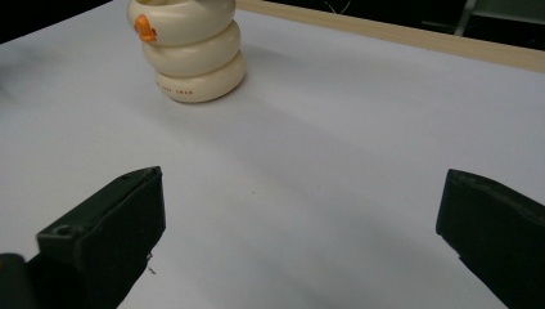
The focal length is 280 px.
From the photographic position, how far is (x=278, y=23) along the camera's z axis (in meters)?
0.423

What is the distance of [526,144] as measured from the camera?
224 mm

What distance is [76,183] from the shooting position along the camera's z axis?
24.6 cm

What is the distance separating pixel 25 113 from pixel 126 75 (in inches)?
4.77

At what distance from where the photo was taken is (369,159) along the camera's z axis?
23.1cm

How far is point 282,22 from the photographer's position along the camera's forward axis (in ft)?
1.399

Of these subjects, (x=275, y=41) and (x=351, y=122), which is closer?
(x=351, y=122)

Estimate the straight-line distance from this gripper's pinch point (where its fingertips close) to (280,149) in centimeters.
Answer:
13.6

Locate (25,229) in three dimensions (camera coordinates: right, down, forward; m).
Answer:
(-0.194, 0.059, 0.218)

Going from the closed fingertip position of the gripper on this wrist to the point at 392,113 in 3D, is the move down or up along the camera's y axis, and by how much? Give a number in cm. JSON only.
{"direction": "up", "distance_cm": 4.5}

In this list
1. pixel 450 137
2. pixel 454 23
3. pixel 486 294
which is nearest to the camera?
pixel 486 294

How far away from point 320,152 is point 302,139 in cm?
2.2

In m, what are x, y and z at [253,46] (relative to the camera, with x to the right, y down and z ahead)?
(-0.025, -0.146, 0.381)

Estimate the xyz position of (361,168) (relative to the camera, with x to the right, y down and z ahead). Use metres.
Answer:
(0.072, 0.011, 0.226)

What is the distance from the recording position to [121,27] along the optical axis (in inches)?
18.79

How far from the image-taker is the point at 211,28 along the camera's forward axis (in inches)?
9.93

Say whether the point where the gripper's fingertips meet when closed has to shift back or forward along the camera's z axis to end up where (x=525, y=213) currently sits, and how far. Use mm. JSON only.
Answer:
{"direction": "back", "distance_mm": 50}

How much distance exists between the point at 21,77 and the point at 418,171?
1.676 ft

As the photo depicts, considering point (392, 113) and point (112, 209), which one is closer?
point (112, 209)

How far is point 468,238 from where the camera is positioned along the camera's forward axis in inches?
2.96

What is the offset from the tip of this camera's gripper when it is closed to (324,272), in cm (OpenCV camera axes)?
(2.4, 6.7, 6.2)

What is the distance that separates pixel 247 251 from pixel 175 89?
0.606 ft

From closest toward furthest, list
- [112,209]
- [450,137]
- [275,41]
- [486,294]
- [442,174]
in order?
[112,209] < [486,294] < [442,174] < [450,137] < [275,41]

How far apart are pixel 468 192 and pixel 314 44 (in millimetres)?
334

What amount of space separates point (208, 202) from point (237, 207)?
0.024 metres

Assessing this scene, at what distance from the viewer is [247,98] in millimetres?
304

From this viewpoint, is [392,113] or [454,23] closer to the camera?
[392,113]
